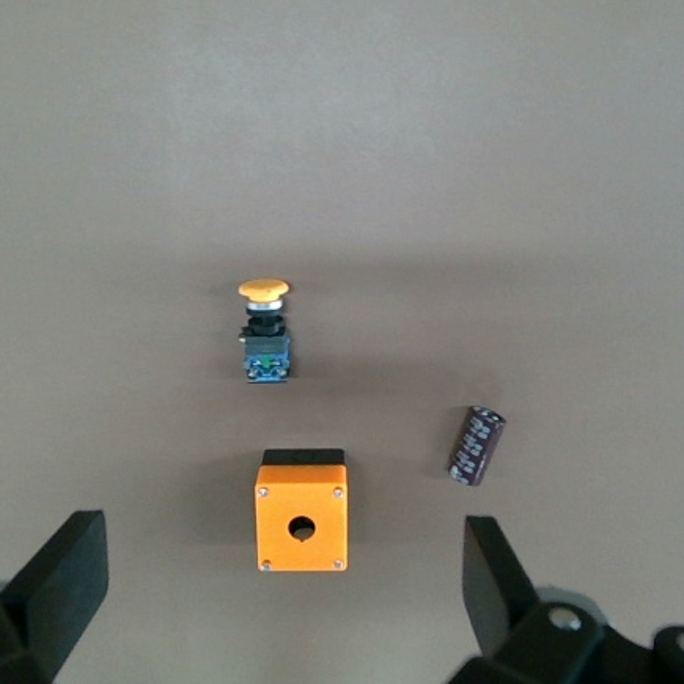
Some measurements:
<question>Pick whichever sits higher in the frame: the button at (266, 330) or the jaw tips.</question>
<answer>the button at (266, 330)</answer>
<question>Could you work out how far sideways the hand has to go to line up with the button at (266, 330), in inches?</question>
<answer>left 1.5 in</answer>
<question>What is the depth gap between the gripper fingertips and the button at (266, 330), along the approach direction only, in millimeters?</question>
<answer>roughly 318 mm</answer>
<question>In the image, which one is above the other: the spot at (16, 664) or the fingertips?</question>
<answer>the fingertips</answer>
